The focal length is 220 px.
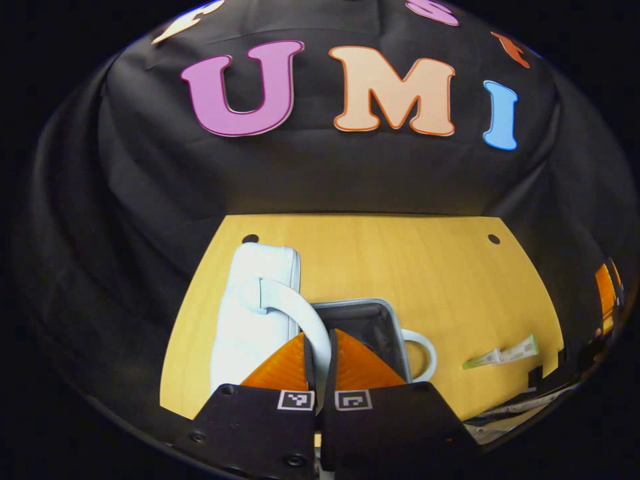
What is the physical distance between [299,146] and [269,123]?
103 mm

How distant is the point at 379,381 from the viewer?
78 mm

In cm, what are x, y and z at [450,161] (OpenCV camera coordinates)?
(38.7, -26.9, 51.2)

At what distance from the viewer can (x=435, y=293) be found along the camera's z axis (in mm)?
465

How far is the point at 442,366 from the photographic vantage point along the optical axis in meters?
0.32

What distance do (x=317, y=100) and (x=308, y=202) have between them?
348 mm

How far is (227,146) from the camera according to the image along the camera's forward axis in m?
0.48

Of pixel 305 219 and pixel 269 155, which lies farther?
pixel 305 219

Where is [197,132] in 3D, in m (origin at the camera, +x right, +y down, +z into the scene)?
(-0.334, -0.332, 0.437)

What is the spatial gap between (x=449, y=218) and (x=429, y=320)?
0.46m

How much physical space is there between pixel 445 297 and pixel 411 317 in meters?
0.12

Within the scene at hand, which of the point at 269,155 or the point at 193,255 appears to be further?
the point at 193,255

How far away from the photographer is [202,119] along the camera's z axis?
1.326ft

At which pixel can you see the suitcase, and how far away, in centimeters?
[365,330], 38.0 centimeters

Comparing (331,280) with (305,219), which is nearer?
(331,280)

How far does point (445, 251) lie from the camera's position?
568mm

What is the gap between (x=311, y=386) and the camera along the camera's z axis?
75mm

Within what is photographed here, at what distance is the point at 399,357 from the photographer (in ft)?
0.96

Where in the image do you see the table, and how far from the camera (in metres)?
[379, 260], 0.552 metres
